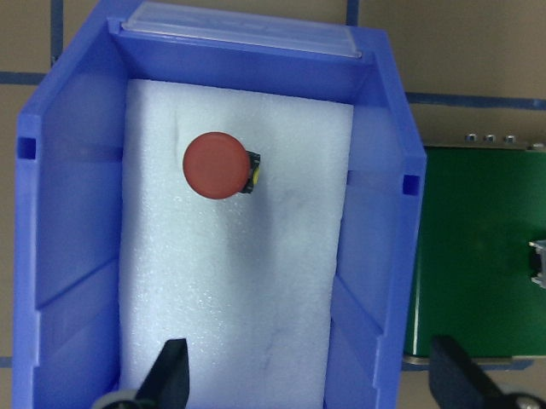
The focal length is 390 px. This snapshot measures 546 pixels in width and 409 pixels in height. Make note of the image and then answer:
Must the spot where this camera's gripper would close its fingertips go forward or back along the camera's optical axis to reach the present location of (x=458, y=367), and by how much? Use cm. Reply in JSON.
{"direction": "back", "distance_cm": 3.8}

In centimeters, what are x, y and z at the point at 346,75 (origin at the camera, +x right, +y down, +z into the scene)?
(4.8, -8.9, 27.3)

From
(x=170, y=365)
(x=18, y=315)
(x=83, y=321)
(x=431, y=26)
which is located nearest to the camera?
(x=170, y=365)

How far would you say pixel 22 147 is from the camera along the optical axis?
0.619ft

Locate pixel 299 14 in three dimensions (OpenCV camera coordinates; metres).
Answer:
(0.018, -0.151, 0.314)

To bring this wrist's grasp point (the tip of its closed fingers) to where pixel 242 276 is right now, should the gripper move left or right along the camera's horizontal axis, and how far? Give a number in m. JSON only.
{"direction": "left", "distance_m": 0.038}

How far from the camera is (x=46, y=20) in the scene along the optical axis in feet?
0.996

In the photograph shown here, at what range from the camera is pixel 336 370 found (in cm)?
28.8

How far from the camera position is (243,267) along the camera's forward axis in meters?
0.298

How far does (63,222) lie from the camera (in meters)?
0.218

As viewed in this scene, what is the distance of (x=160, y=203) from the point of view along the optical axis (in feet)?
0.945

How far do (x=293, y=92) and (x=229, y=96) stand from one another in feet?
0.159

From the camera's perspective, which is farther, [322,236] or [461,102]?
[461,102]

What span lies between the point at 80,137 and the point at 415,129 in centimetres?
19.0

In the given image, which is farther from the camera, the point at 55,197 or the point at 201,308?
the point at 201,308

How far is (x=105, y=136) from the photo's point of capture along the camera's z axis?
0.261m

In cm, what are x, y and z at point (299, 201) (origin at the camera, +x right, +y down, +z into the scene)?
(1.7, -0.2, 29.7)

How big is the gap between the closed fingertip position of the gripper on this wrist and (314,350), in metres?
0.162

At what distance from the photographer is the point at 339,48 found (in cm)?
26.0

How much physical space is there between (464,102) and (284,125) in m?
0.156

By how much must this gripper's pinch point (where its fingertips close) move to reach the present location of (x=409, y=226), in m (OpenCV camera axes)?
(0.057, -0.047, 0.045)

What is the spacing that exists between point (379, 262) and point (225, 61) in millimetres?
165

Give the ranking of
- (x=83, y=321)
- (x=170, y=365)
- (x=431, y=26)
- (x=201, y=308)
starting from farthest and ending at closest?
(x=431, y=26), (x=201, y=308), (x=83, y=321), (x=170, y=365)

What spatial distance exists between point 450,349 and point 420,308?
15.3 centimetres

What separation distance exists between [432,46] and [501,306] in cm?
20.8

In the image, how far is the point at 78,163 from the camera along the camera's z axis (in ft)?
0.752

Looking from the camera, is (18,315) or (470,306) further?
(470,306)
